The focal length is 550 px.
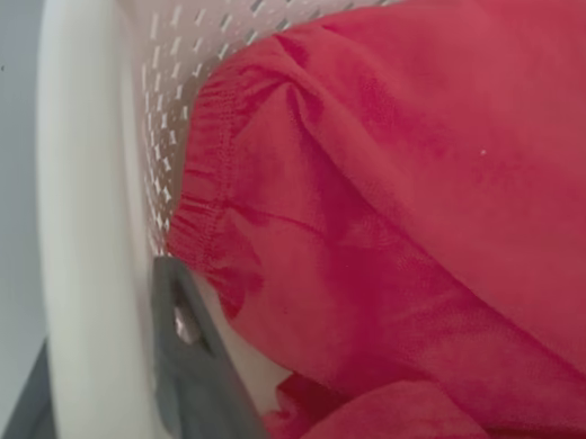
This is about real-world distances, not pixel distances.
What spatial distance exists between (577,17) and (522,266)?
76mm

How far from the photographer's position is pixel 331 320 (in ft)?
0.522

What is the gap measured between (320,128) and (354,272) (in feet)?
0.131

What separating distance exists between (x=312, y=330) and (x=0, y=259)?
0.115 metres

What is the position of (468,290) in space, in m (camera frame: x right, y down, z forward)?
(0.044, 0.018, 0.161)

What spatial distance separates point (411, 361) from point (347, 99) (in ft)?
0.238

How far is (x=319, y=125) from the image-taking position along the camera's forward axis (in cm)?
15.3

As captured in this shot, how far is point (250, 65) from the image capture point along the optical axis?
0.514 ft

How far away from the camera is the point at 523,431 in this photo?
0.558 ft

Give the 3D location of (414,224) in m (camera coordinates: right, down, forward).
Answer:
(0.029, 0.001, 0.152)

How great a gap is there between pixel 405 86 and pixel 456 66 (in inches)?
0.54

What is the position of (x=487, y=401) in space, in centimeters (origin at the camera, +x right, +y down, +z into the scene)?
(5.0, 4.8, 16.8)

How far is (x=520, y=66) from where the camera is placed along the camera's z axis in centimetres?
16.1

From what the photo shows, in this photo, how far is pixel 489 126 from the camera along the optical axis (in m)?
0.155

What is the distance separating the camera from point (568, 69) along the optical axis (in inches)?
6.51

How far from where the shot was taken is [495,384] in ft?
0.546

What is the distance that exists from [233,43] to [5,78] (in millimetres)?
96

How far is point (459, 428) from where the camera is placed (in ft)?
0.511
